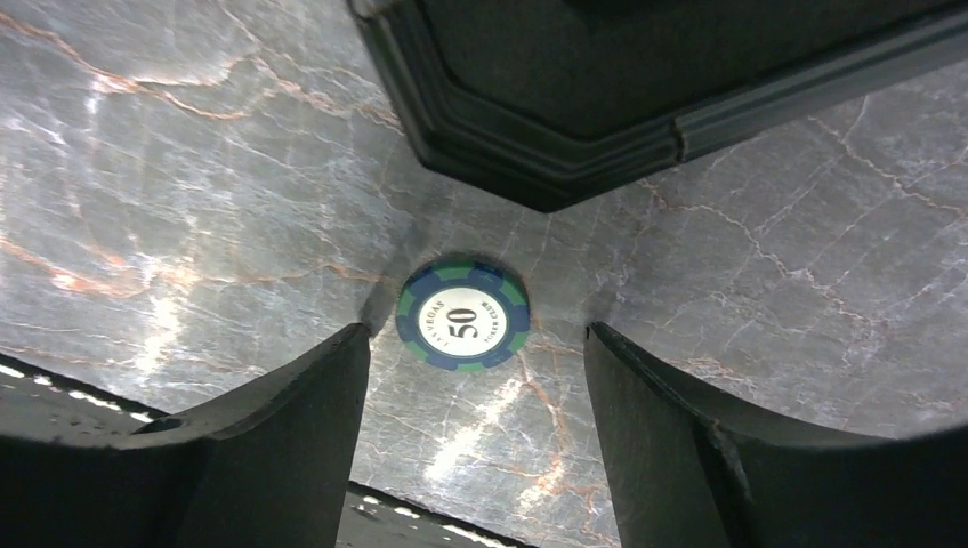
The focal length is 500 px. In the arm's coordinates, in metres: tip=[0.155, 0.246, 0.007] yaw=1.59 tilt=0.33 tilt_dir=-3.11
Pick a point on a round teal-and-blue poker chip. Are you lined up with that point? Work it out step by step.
Round teal-and-blue poker chip: pixel (461, 305)
Going straight down, the gripper lands at: (476, 331)
Error right in the image ≈ -0.004 m
Error up in the image ≈ 0.010 m
Image right, in the arm's axes = (cos(yaw), sin(yaw)) = (cos(1.59), sin(1.59)) = (-0.019, 1.000)
Image up, in the arm's axes = (-sin(yaw), cos(yaw)) = (-1.000, -0.019)
Move = error right × image right + error up × image up = -0.004 × (-0.019, 1.000) + 0.010 × (-1.000, -0.019) = (-0.010, -0.004) m
New position = tip + move = (0.155, 0.246) + (-0.010, -0.004) = (0.145, 0.242) m
Length of the move = √((-0.010)² + (-0.004)²) = 0.011 m
Lined up (within 0.02 m)? 0.011 < 0.02, so yes
